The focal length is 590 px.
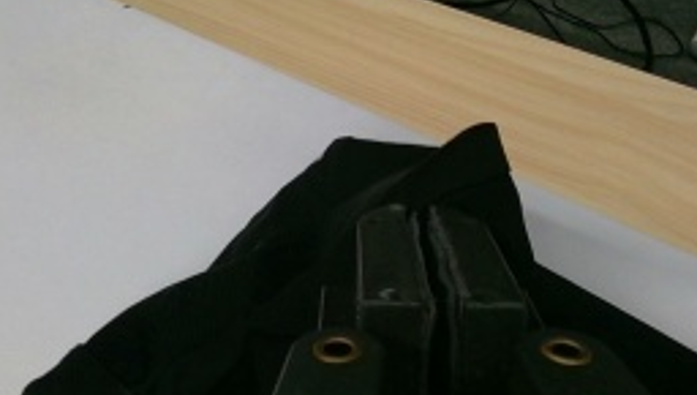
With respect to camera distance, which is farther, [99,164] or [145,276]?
[99,164]

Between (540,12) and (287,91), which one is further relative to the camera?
(540,12)

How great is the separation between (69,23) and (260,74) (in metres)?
0.127

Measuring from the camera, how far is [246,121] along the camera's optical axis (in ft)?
0.874

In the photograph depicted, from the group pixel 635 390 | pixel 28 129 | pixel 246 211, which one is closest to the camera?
pixel 635 390

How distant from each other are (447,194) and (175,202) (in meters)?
0.152

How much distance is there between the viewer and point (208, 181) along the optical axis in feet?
0.820

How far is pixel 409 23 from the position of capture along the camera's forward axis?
1.044 ft

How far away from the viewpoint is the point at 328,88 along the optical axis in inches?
11.84

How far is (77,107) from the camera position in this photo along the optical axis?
0.289 metres

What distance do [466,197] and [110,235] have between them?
0.170 metres

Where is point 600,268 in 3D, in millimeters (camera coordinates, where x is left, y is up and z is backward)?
(-86, -24, -201)

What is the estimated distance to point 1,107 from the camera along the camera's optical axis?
29.8 centimetres

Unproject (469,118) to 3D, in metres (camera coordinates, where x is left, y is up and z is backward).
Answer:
(-0.056, 0.037, -0.276)

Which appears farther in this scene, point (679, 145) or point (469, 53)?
point (469, 53)

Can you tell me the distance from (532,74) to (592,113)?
0.115ft

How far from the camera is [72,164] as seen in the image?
0.268 metres

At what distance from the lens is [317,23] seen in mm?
330

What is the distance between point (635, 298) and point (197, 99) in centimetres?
20.3

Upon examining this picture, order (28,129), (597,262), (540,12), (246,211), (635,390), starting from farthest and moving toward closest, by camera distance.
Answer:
1. (540,12)
2. (28,129)
3. (246,211)
4. (597,262)
5. (635,390)

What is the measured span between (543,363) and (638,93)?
24.0 centimetres

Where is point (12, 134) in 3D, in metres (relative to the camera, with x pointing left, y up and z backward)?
(0.162, 0.030, -0.286)

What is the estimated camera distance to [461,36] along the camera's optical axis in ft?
1.008
